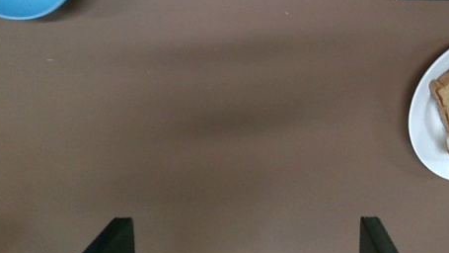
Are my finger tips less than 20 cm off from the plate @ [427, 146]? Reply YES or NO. NO
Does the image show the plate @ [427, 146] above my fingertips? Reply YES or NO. YES
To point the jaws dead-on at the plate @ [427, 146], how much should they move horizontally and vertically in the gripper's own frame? right 22.8 cm and down 6.3 cm
